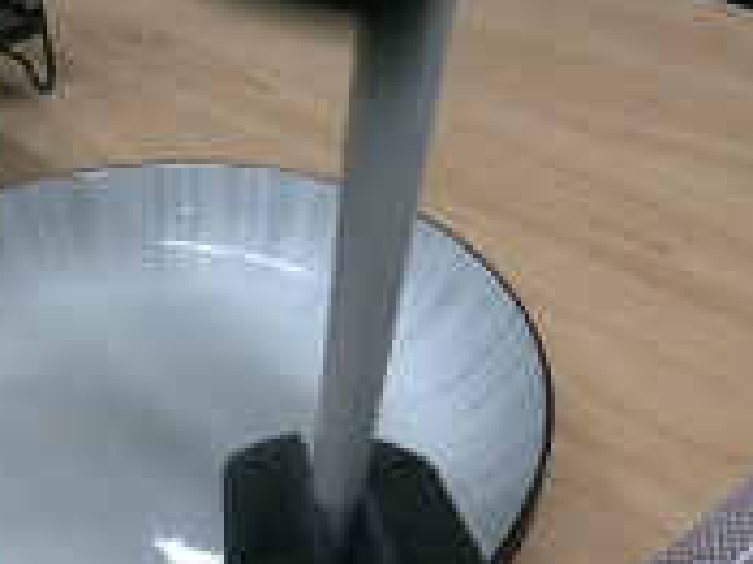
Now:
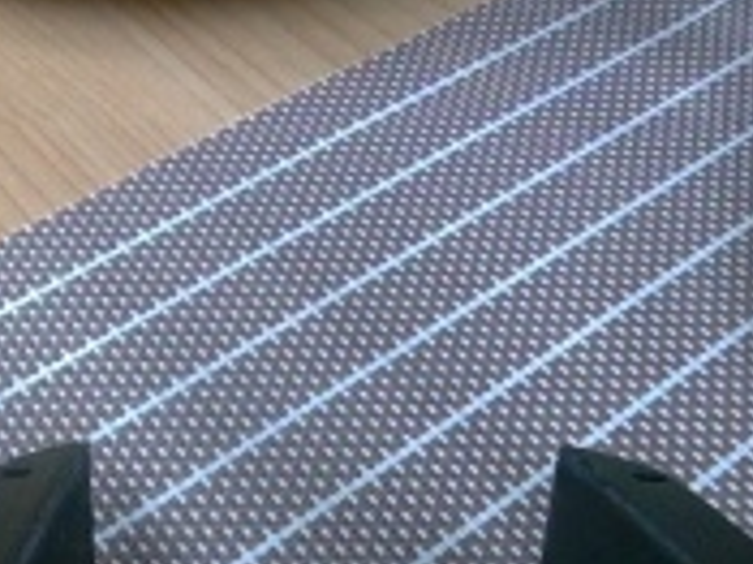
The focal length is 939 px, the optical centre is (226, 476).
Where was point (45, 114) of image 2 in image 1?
out of view
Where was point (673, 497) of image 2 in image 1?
on the gripper
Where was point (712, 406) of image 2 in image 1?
out of view
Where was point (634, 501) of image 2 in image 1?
on the gripper
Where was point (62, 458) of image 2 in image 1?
on the gripper
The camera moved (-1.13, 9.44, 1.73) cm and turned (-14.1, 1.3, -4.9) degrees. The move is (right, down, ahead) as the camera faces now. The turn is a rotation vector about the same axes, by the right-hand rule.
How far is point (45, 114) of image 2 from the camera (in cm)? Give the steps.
Match in image 1: out of view, so can't triangulate
Depth ≈ 15.3 cm
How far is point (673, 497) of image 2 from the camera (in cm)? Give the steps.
Match in image 1: it moves with the camera, so can't triangulate
Depth ≈ 7.9 cm
